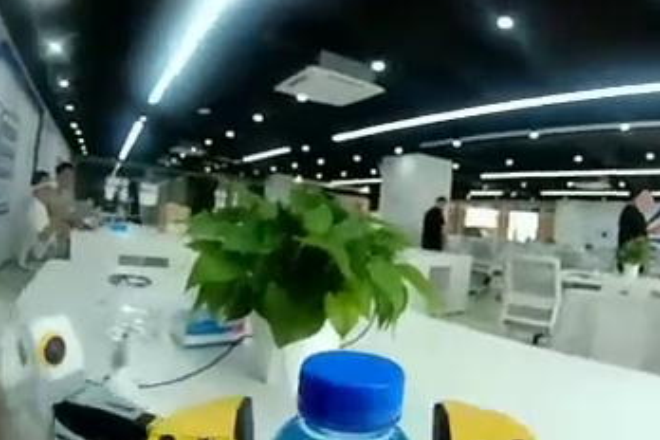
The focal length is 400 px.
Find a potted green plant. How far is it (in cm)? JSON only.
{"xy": [304, 264], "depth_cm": 52.9}
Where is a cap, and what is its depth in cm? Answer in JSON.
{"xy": [351, 391], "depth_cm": 12.6}
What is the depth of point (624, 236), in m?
3.165
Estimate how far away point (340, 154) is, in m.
5.557
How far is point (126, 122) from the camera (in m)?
5.242
